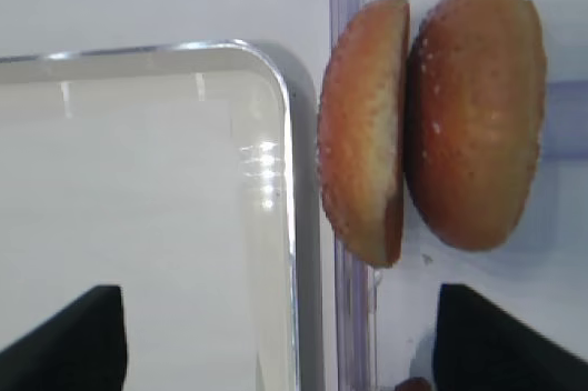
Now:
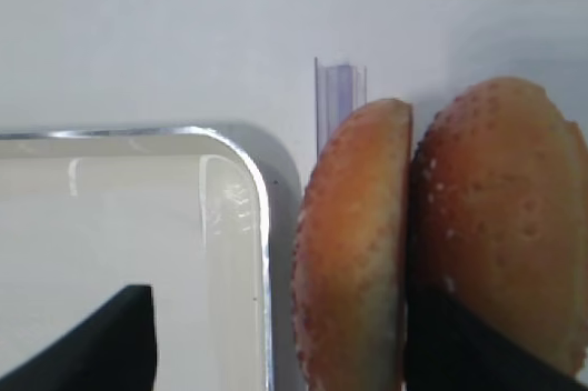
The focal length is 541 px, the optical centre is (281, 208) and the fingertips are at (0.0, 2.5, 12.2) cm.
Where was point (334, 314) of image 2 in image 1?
[350, 139]
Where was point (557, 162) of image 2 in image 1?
[515, 25]
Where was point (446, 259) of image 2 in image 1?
[434, 110]
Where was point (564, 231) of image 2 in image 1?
[519, 73]
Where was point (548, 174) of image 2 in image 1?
[509, 33]
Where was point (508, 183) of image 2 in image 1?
[479, 42]
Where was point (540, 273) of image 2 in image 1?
[502, 106]
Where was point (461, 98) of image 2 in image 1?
out of view
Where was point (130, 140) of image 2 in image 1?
[148, 56]
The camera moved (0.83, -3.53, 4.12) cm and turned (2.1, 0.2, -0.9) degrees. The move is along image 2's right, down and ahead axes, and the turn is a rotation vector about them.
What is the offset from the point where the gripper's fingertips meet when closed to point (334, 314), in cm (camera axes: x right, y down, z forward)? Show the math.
In image 1: (350, 139)
Lens distortion: small
Without the rotation = (350, 139) rotated by (-2.1, -0.2, 0.9) degrees = (349, 160)
Shift in y = 160 - 314 = -154 px
Pixels from centre = 160 - 208 = -48 px
Depth = (focal length * move down - pixels from centre * move ahead) / shift = (541 * (-3.53) - (-48) * 4.12) / (-154) = (-1909.73 - (-197.76)) / (-154) = -1711.97 / (-154) = 11.1 cm
Right of the camera = (x - centre x) * depth / focal length = (334 - 281) * 11.1 / 541 = 1.1 cm
Down from the camera = (y - centre y) * depth / focal length = (314 - 208) * 11.1 / 541 = 2.2 cm
From the fingertips = (right, down, depth) - fingertips = (1.1, 2.2, 11.1) - (0.0, 2.5, 12.2) = (1.1, -0.3, -1.1) cm
Between the fingers? yes
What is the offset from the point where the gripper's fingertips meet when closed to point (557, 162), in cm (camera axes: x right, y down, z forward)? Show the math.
In image 1: (515, 25)
Lens distortion: small
Without the rotation = (515, 25) rotated by (-2.1, -0.2, 0.9) degrees = (513, 51)
Shift in y = 51 - 162 = -111 px
Pixels from centre = 51 - 208 = -157 px
Depth = (focal length * move down - pixels from centre * move ahead) / shift = (541 * (-3.53) - (-157) * 4.12) / (-111) = (-1909.73 - (-646.84)) / (-111) = -1262.89 / (-111) = 11.4 cm
Right of the camera = (x - centre x) * depth / focal length = (557 - 281) * 11.4 / 541 = 5.8 cm
Down from the camera = (y - centre y) * depth / focal length = (162 - 208) * 11.4 / 541 = -1.0 cm
From the fingertips = (right, down, depth) - fingertips = (5.8, -1.0, 11.4) - (0.0, 2.5, 12.2) = (5.8, -3.5, -0.8) cm
Between the fingers? no
